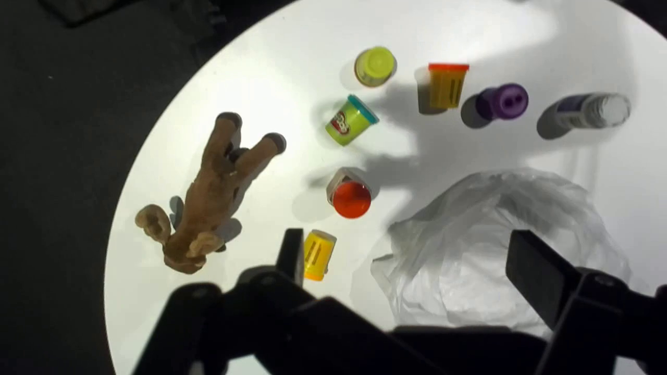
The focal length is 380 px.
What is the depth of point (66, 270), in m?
1.309
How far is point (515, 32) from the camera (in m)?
0.509
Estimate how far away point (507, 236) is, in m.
0.556
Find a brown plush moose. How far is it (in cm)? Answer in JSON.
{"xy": [227, 165], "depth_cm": 45.2}
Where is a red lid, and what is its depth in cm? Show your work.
Location: (350, 201)
Endpoints: (338, 186), (364, 212)
Apparent size = sqrt((364 - 338)^2 + (212 - 186)^2) = 37 px
True size ≈ 4.3 cm
Distance = focal length * true size / apparent size = 380 * 4.3 / 37 = 44.2 cm
